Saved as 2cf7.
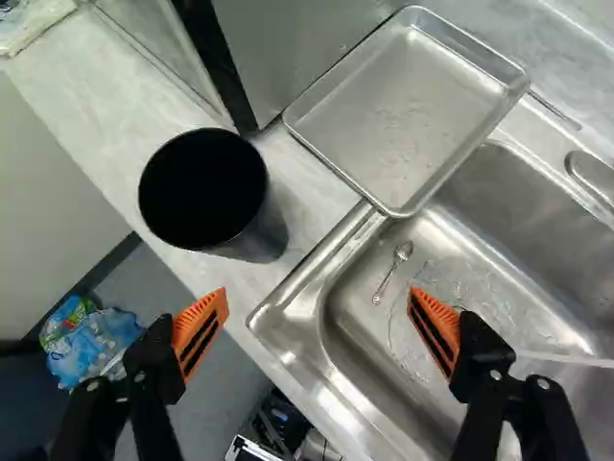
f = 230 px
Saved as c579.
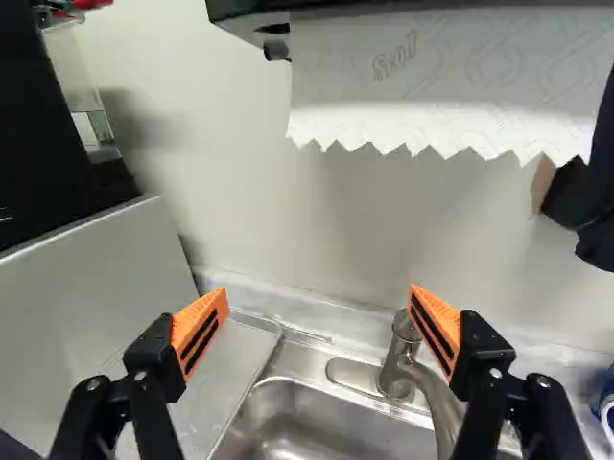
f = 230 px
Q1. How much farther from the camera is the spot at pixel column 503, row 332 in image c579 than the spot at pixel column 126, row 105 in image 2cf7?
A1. 5.8 cm.

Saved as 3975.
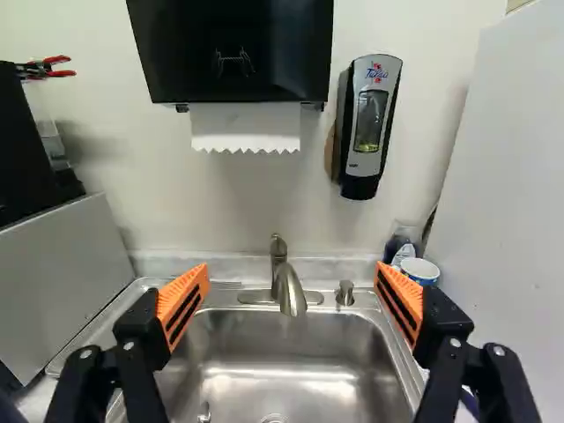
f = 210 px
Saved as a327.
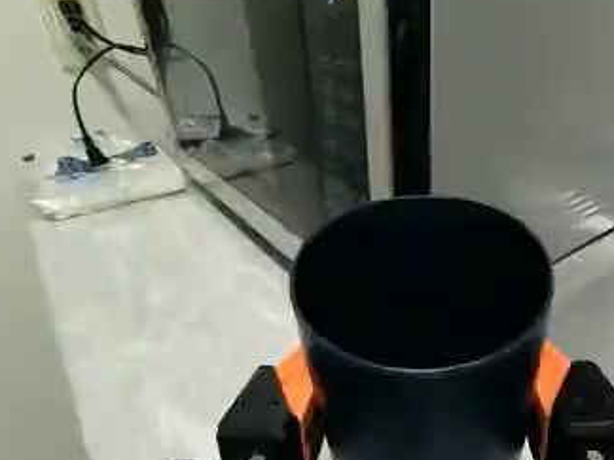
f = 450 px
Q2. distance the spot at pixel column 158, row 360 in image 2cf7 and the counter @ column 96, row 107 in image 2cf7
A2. Approx. 47.9 cm.

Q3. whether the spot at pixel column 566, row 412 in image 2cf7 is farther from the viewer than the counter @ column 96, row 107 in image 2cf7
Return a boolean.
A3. False

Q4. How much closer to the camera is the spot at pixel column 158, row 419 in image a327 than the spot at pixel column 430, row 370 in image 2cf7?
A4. 13.2 cm.

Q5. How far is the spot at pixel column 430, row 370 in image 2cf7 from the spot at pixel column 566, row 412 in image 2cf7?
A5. Approx. 46.4 cm.

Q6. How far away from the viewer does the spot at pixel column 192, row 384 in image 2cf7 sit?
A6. Approx. 103.7 cm.

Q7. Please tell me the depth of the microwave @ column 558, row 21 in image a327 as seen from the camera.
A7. Approx. 27.1 cm.

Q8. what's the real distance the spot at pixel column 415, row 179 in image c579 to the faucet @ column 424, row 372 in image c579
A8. Approx. 26.6 cm.

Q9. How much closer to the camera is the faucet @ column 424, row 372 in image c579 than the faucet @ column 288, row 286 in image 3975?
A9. 11.9 cm.

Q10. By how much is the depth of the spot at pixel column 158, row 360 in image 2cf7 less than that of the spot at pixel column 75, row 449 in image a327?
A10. 88.9 cm.

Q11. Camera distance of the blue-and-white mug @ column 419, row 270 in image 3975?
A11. Approx. 53.4 cm.

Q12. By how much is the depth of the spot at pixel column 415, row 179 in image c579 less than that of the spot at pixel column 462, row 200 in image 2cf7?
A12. 11.3 cm.

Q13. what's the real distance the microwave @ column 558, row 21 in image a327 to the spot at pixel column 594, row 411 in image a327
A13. Approx. 25.9 cm.

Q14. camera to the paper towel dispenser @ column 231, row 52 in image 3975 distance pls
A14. Approx. 30.2 cm.

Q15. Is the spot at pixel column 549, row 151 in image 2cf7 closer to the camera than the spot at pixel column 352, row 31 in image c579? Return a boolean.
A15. False

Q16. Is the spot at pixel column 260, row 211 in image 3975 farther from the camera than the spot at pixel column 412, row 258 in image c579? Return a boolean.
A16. True

